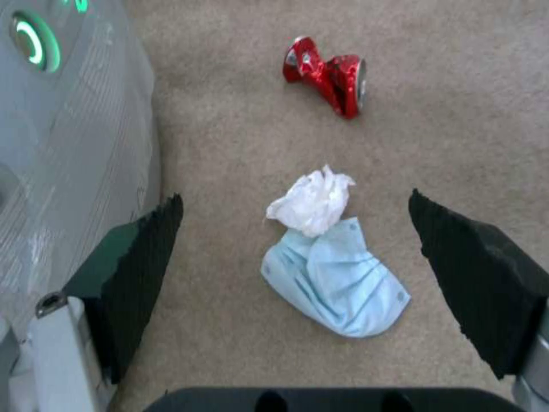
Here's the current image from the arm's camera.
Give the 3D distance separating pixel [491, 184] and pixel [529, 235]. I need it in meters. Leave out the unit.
0.055

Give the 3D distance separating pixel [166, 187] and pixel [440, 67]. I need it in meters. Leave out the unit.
0.424

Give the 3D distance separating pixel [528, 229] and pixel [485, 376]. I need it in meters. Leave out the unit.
0.136

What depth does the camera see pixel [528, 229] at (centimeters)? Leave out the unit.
28.9

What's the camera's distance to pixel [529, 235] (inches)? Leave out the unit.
11.2

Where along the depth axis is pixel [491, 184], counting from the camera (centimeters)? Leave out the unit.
31.9

